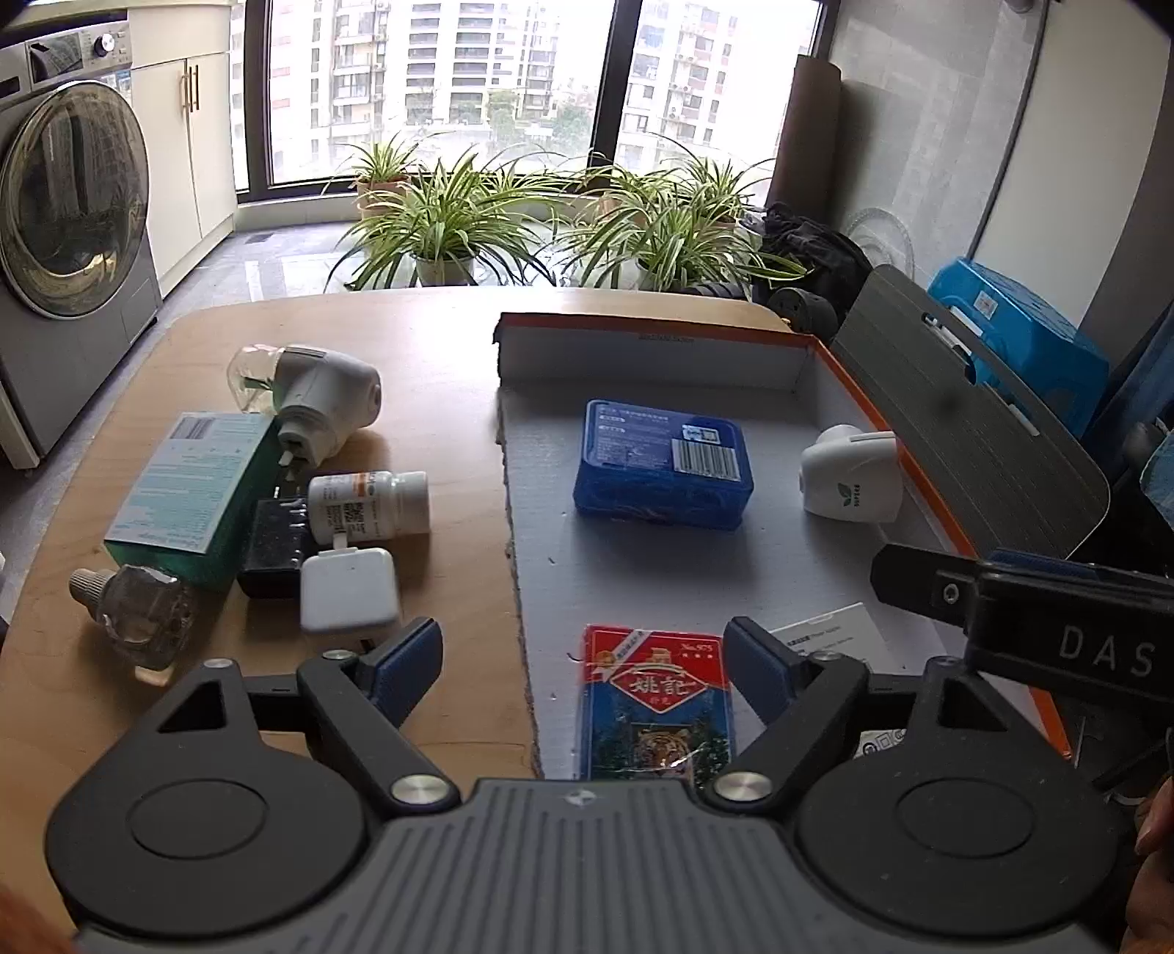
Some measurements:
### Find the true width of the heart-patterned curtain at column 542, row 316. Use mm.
not in this picture

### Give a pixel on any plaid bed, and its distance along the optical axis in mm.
plaid bed not visible

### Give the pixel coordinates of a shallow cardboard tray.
column 646, row 353

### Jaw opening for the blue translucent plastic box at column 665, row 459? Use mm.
83

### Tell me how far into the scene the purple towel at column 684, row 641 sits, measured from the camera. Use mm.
not in view

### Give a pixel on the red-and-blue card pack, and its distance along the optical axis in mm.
column 654, row 705, 185 millimeters

